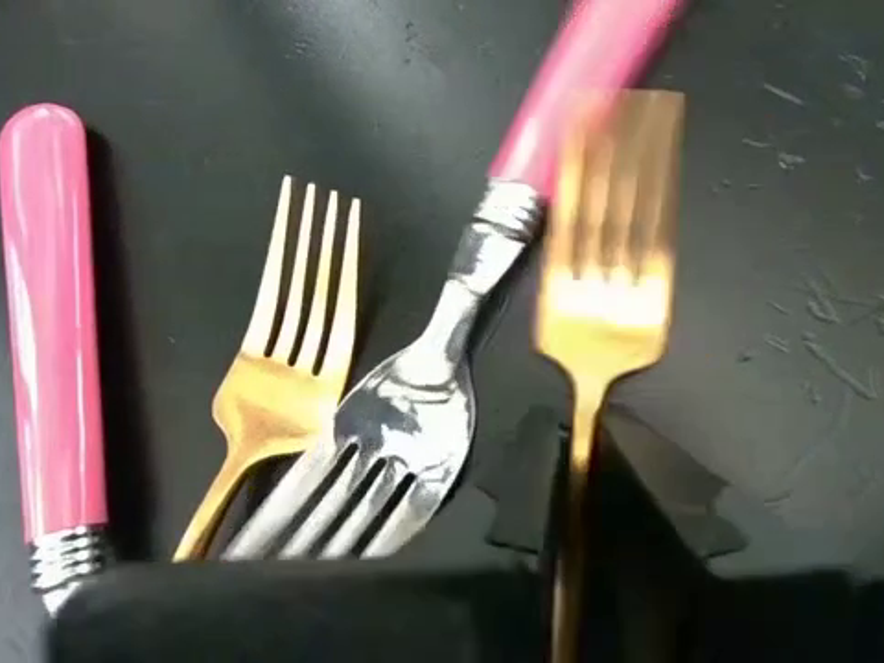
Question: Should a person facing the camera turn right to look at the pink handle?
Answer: yes

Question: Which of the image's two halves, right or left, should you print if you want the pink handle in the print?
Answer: left

